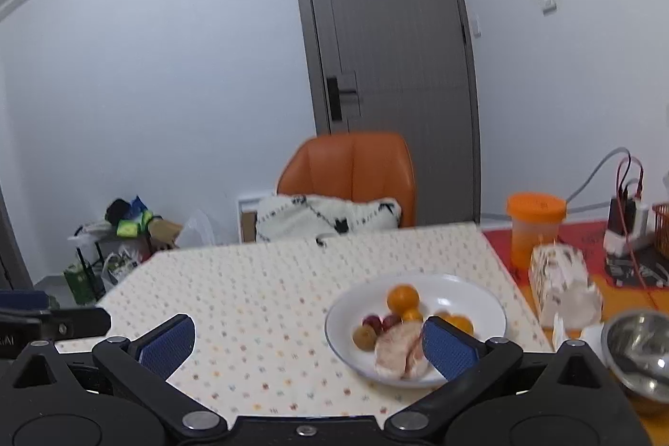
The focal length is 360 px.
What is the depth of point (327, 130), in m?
1.833
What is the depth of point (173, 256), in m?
0.759
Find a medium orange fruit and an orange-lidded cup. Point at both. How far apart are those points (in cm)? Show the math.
Medium orange fruit: pixel (403, 297), depth: about 42.0 cm
Orange-lidded cup: pixel (536, 215), depth: about 44.9 cm
Offset across the image: about 24.4 cm
Depth offset = 44.9 - 42.0 = 2.9 cm
Total distance = sqrt(offset across the image^2 + depth offset^2) = sqrt(24.4^2 + 2.9^2) = 24.6 cm
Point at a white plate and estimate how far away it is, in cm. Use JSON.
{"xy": [448, 293], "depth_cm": 43.3}
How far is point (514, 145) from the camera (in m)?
1.329
